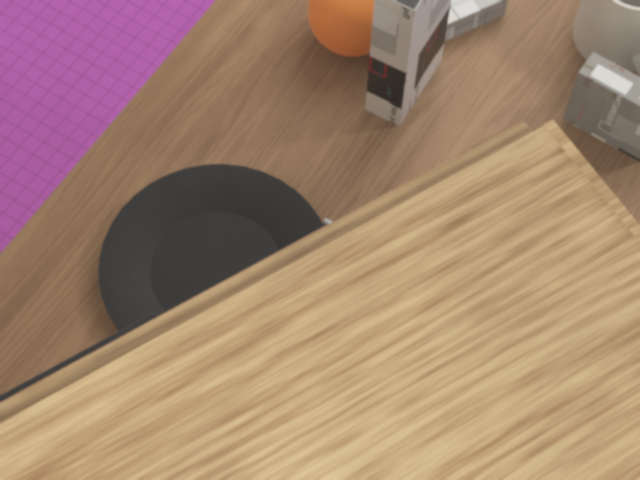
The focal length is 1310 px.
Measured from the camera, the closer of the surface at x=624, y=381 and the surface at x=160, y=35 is the surface at x=624, y=381.
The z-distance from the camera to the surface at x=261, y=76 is 121.4 cm.
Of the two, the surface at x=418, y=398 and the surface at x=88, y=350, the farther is the surface at x=88, y=350.
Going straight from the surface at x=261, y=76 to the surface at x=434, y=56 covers 16.1 cm.
